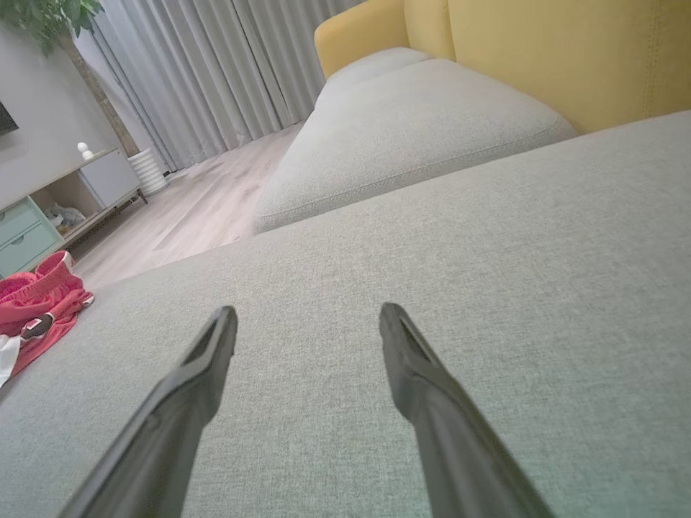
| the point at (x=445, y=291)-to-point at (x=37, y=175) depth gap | 6.8 ft |
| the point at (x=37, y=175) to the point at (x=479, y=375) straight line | 10.4 ft |
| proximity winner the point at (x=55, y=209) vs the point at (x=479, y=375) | the point at (x=479, y=375) |
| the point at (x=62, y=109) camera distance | 8.6 ft |
